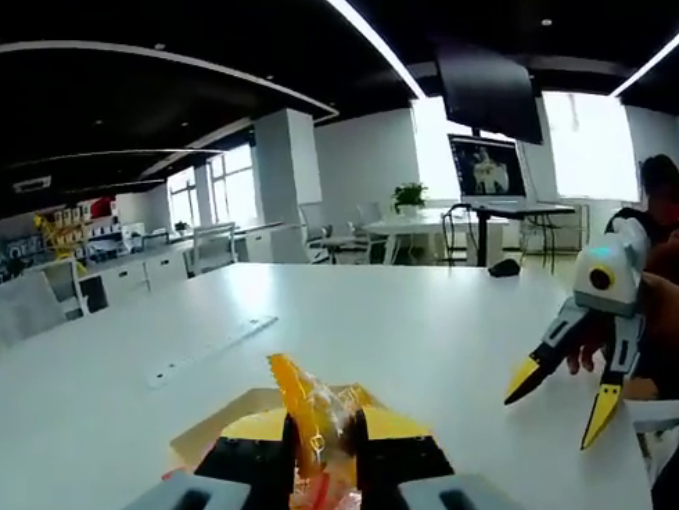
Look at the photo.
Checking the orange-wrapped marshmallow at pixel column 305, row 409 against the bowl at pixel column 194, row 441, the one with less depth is the orange-wrapped marshmallow.
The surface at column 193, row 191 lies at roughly 573.5 cm from the camera.
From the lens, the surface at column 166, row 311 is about 64.6 cm away.
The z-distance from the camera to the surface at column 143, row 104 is 278.1 cm.
